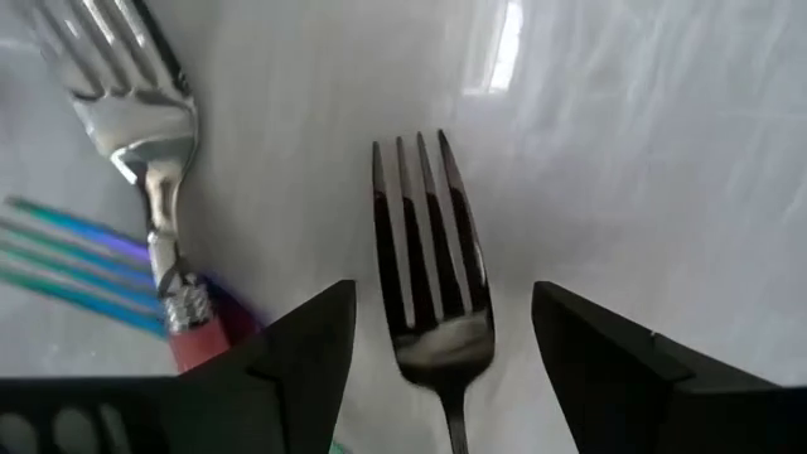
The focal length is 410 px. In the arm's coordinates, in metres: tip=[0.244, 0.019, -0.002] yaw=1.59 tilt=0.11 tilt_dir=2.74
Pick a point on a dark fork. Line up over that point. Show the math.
Dark fork: at (441, 346)
Spot straight below the gripper: (448, 301)
Gap right in the picture ≈ -0.003 m
Gap up in the picture ≈ -0.005 m
Picture right, in the arm's axes = (cos(yaw), sin(yaw)) = (cos(1.59), sin(1.59)) = (-0.019, 1.000)
Picture up, in the arm's axes = (-sin(yaw), cos(yaw)) = (-1.000, -0.019)
Move = gap right · picture right + gap up · picture up = -0.003 · (-0.019, 1.000) + (-0.005) · (-1.000, -0.019) = (0.005, -0.003) m
Goal = tip + move = (0.244, 0.019) + (0.005, -0.003) = (0.249, 0.016) m
Distance to move = √(0.005² + (-0.003)²) = 0.006 m
Lined up before the move (within 0.02 m)? 0.006 < 0.02, so yes
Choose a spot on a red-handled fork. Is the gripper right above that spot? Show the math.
Red-handled fork: at (158, 189)
Spot straight below the gripper: (448, 301)
Gap right in the picture ≈ -0.073 m
Gap up in the picture ≈ 0.029 m
Picture right, in the arm's axes = (cos(yaw), sin(yaw)) = (cos(1.59), sin(1.59)) = (-0.019, 1.000)
Picture up, in the arm's axes = (-sin(yaw), cos(yaw)) = (-1.000, -0.019)
Move = gap right · picture right + gap up · picture up = -0.073 · (-0.019, 1.000) + 0.029 · (-1.000, -0.019) = (-0.028, -0.074) m
Goal = tip + move = (0.244, 0.019) + (-0.028, -0.074) = (0.216, -0.055) m
Distance to move = √((-0.028)² + (-0.074)²) = 0.079 m
Lined up (within 0.02 m)? 0.079 ≥ 0.02, so no
